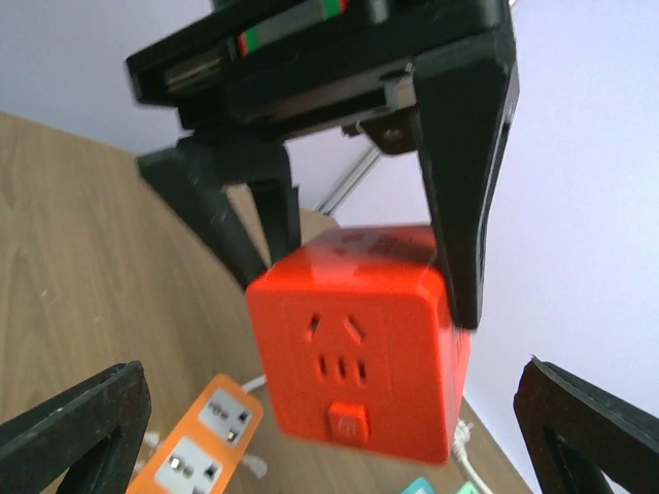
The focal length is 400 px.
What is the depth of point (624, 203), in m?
0.547
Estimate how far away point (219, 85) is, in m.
0.121
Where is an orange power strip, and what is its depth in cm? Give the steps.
Position in the image: (198, 458)
Edge pixels: (173, 431), (231, 475)
Apparent size = √((231 - 173)² + (475 - 431)²) = 73 px
Actual size ≈ 4.8 cm
Depth = focal length × actual size / apparent size = 400 × 4.8 / 73 = 26.3 cm
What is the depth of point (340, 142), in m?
0.766
